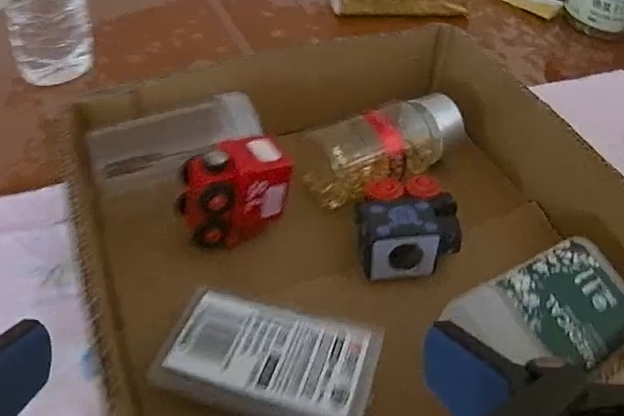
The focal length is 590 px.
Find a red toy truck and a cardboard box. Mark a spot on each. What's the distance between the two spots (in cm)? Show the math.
Red toy truck: at (237, 185), depth ≈ 27.9 cm
Cardboard box: at (527, 181), depth ≈ 32.0 cm
Offset across the image ≈ 17.2 cm
Depth offset = 32.0 - 27.9 = 4.1 cm
Distance = sqrt(offset across the image^2 + depth offset^2) = sqrt(17.2^2 + 4.1^2) = 17.7 cm
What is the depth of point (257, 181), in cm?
28.1
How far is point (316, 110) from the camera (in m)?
0.370
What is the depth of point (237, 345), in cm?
24.0
